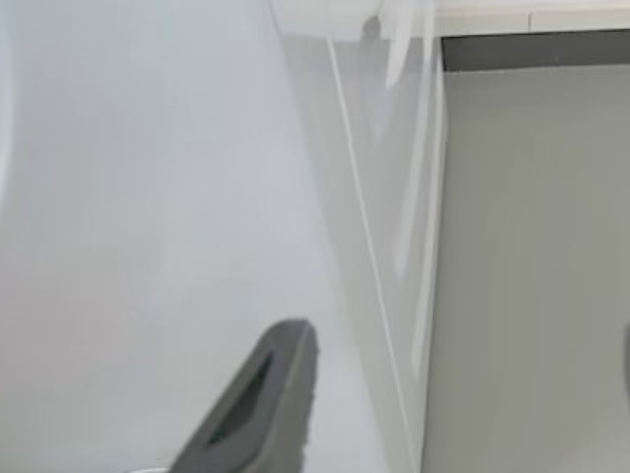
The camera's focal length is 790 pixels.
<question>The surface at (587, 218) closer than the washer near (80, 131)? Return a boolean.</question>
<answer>False</answer>
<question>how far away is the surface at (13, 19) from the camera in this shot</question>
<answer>Roughly 24.5 cm.</answer>
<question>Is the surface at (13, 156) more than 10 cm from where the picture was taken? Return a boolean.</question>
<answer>True</answer>
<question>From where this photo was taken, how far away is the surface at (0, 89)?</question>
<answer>Roughly 27.1 cm.</answer>
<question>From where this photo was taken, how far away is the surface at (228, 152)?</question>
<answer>Roughly 26.7 cm.</answer>
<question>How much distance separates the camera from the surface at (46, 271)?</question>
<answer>Roughly 32.4 cm.</answer>
